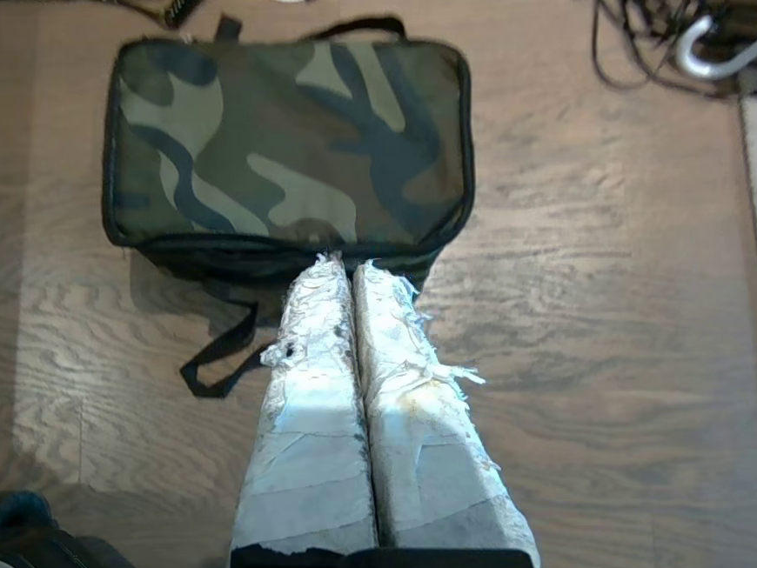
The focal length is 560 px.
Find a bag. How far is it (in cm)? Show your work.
Pixel: (291, 144)
Opposite edges: (105, 150), (472, 153)
Span in pixels = √((472 − 105)² + (153 − 150)²) = 367 px
Physical span ≈ 31.2 cm
Depth = focal length × physical span / span in pixels = 560 × 31.2 / 367 = 47.6 cm
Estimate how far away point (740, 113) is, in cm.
63.3
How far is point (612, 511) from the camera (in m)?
0.589
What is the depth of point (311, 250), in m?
0.470
